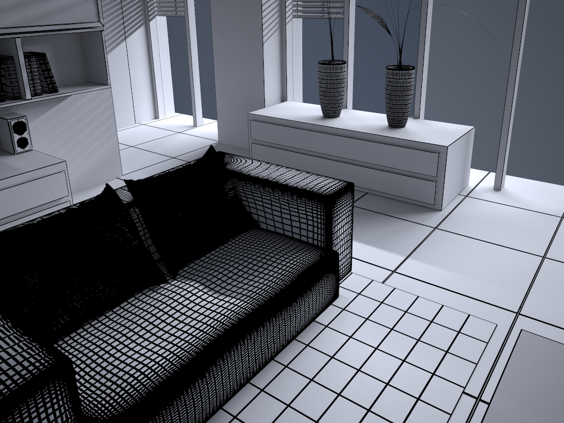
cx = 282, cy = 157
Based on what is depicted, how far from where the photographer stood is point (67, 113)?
3.49 metres

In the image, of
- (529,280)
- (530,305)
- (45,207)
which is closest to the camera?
(530,305)

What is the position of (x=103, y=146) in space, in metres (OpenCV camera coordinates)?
(-1.38, -0.09, 3.77)

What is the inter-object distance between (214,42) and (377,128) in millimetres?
1832

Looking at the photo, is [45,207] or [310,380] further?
[45,207]

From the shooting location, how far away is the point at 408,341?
203cm

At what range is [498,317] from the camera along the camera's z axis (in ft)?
7.11

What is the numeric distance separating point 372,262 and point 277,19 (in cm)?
246

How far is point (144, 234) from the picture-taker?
6.84 ft

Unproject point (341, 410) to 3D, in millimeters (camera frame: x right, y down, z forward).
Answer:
(208, 885, 1701)

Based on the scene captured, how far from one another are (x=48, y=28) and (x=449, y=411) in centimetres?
290

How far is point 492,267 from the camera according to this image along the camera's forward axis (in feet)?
8.40

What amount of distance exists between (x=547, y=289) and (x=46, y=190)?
2758 mm

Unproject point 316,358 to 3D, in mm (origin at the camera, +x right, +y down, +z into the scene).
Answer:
(140, 805, 1940)

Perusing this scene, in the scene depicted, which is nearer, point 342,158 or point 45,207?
point 45,207

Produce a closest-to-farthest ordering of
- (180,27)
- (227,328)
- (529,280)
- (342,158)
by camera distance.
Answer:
(227,328)
(529,280)
(342,158)
(180,27)

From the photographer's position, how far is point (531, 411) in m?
1.21

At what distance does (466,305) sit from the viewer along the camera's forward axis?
7.41ft

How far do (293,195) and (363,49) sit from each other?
12.6m

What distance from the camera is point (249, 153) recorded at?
13.6 feet

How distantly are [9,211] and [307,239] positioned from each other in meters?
1.70

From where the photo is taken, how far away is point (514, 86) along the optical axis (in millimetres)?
3285

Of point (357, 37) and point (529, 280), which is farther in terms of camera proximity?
point (357, 37)
